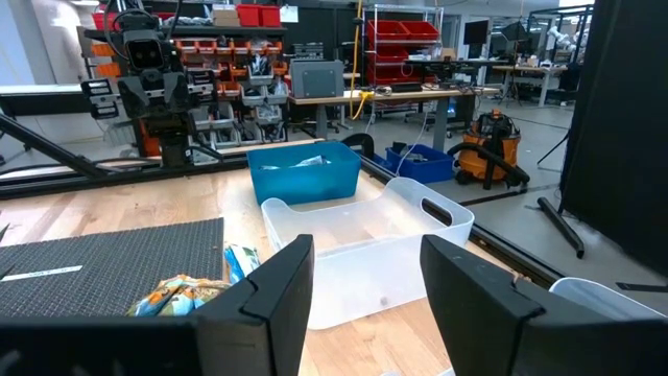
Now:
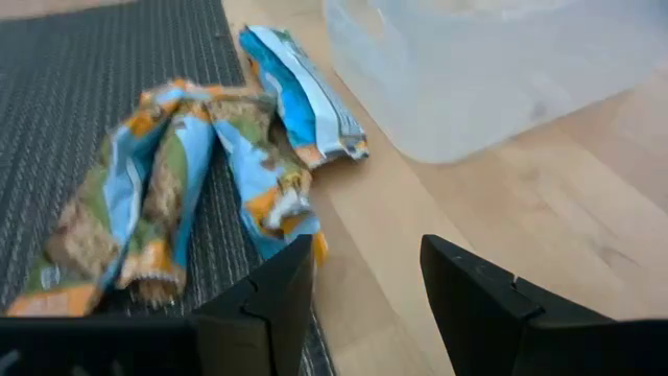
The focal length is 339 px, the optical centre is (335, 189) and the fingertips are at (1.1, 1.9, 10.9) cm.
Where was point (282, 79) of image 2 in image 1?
[239, 277]
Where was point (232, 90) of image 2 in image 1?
[210, 281]
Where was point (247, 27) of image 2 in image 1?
[230, 246]
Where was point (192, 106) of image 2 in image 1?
[186, 288]
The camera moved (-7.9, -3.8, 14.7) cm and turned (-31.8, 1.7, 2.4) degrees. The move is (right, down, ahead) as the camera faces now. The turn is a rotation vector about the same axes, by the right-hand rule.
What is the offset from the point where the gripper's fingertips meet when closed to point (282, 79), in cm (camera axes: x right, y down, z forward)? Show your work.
In image 1: (239, 277)
Lens distortion: small
With the camera's turn undone = (239, 277) rotated by (31.8, -1.7, -2.4) degrees = (227, 88)
Disparity in x = 227 - 282 = -55 px
Pixels from centre = 227 - 335 = -108 px
Depth = (focal length * move right - pixels from centre * move ahead) / disparity = (339 * (-7.9) - (-108) * 14.7) / (-55) = (-2678.1 - (-1587.6)) / (-55) = -1090.5 / (-55) = 19.8 cm
Right of the camera = (x - centre x) * depth / focal length = (282 - 335) * 19.8 / 339 = -3.1 cm
Down from the camera = (y - centre y) * depth / focal length = (79 - 189) * 19.8 / 339 = -6.4 cm
From the fingertips = (right, down, depth) - fingertips = (-3.1, -6.4, 19.8) - (1.1, 1.9, 10.9) = (-4.2, -8.3, 8.9) cm
Between the fingers? no
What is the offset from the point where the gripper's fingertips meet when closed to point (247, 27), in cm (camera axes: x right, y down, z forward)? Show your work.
In image 1: (230, 246)
Lens distortion: small
With the camera's turn undone = (230, 246) rotated by (31.8, -1.7, -2.4) degrees = (210, 55)
Disparity in x = 210 - 247 = -37 px
Pixels from centre = 210 - 335 = -125 px
Depth = (focal length * move right - pixels from centre * move ahead) / disparity = (339 * (-7.9) - (-125) * 14.7) / (-37) = (-2678.1 - (-1837.5)) / (-37) = -840.6 / (-37) = 22.7 cm
Right of the camera = (x - centre x) * depth / focal length = (247 - 335) * 22.7 / 339 = -5.9 cm
Down from the camera = (y - centre y) * depth / focal length = (27 - 189) * 22.7 / 339 = -10.8 cm
From the fingertips = (right, down, depth) - fingertips = (-5.9, -10.8, 22.7) - (1.1, 1.9, 10.9) = (-7.0, -12.7, 11.8) cm
Between the fingers? no
